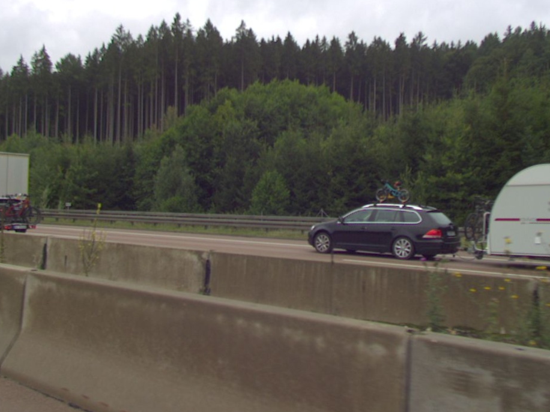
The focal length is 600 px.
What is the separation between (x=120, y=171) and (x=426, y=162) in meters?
39.9

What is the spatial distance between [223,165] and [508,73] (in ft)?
92.1

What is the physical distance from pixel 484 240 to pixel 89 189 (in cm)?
5794

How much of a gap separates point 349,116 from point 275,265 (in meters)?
51.8

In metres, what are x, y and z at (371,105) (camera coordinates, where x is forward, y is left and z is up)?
(50.87, -8.13, 8.36)

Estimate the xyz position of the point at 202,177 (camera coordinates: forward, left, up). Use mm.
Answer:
(57570, 7073, 2636)

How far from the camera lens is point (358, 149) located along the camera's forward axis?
4217 centimetres

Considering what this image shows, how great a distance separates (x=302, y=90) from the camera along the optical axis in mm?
67004

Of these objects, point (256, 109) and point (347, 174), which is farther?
point (256, 109)

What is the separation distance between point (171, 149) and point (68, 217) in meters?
39.5

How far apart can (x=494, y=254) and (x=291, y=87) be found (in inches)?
2120

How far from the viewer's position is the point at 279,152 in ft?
168

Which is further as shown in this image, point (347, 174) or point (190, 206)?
point (190, 206)

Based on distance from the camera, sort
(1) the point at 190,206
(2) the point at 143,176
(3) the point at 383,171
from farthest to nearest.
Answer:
(2) the point at 143,176 → (1) the point at 190,206 → (3) the point at 383,171

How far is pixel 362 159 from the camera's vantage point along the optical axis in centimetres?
4289

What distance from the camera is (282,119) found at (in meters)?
61.9

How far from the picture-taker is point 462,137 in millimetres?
36859

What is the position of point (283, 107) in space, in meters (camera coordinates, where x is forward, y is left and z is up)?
(63.03, -0.83, 10.17)

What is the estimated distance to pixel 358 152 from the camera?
42.2 metres

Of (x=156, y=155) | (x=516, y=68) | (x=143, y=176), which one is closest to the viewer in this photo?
(x=516, y=68)

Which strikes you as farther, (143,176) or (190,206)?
(143,176)

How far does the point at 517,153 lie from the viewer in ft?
118

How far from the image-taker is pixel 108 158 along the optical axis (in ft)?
223
